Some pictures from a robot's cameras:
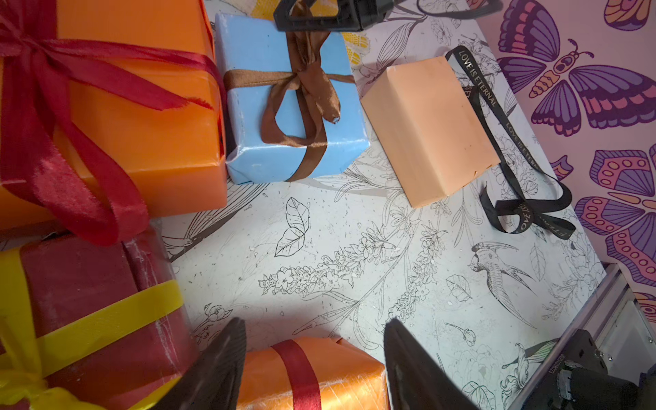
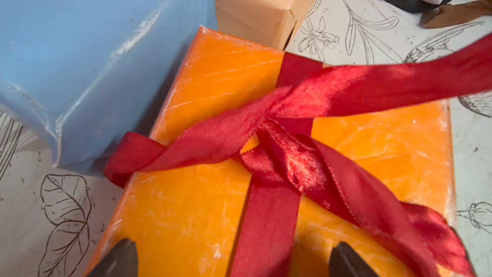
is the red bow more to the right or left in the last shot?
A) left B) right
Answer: B
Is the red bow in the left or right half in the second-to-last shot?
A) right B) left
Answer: B
